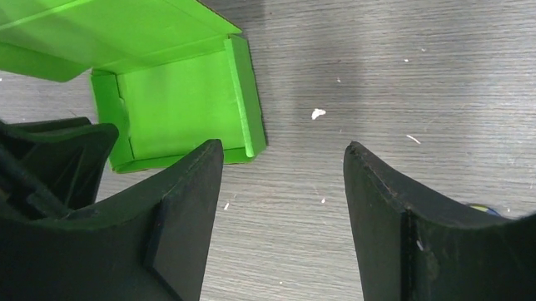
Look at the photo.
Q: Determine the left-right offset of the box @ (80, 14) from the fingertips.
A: left 10.7 cm
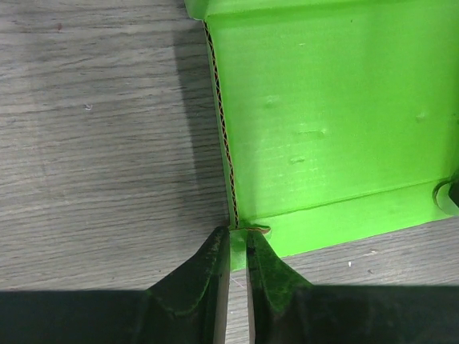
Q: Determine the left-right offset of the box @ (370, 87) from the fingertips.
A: right 5.3 cm
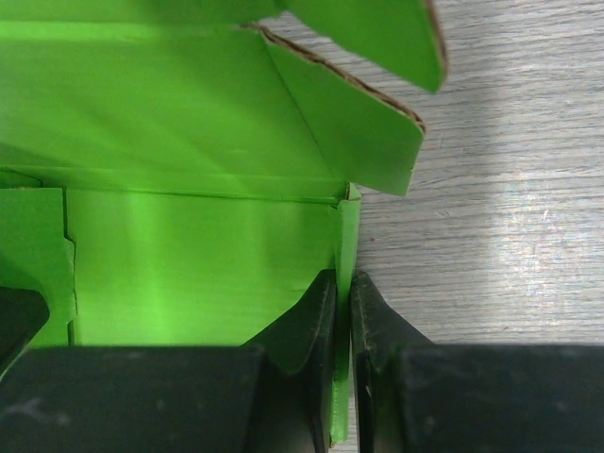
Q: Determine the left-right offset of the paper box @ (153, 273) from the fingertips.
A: left 7.4 cm
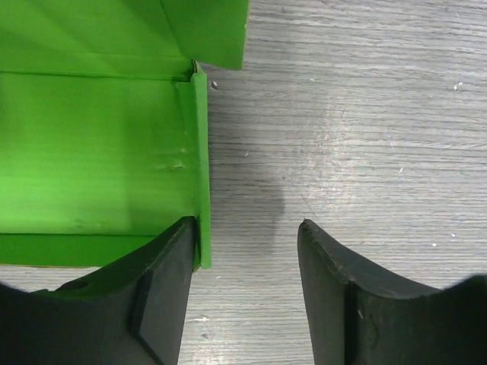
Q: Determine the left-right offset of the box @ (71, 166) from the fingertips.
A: left 7.8 cm
